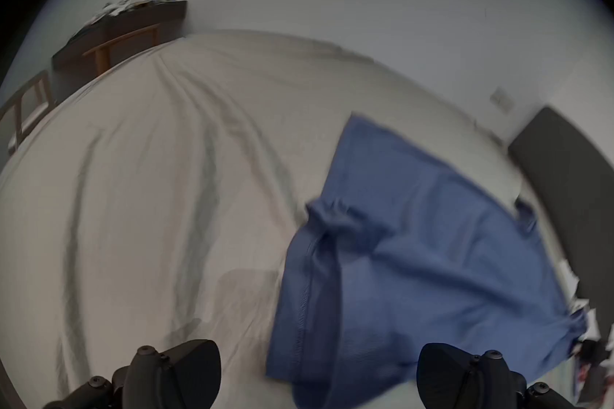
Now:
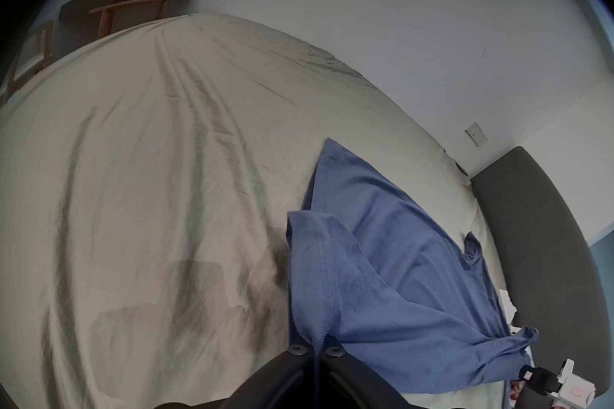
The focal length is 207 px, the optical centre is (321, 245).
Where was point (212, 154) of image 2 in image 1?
[224, 145]
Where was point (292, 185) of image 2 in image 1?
[321, 164]
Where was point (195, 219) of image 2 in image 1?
[208, 213]
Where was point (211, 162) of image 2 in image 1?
[223, 153]
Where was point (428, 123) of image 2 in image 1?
[452, 96]
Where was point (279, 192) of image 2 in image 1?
[306, 172]
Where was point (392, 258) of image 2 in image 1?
[451, 234]
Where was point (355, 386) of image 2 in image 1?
on the gripper
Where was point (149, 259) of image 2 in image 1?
[157, 264]
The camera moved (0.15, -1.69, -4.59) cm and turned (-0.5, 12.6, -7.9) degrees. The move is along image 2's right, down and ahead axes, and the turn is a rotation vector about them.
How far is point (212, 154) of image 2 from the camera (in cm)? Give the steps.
In image 1: (224, 145)
Lens distortion: too large to triangulate
Depth ≈ 21.2 cm
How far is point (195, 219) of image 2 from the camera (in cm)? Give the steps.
In image 1: (208, 213)
Lens distortion: too large to triangulate
Depth ≈ 17.5 cm
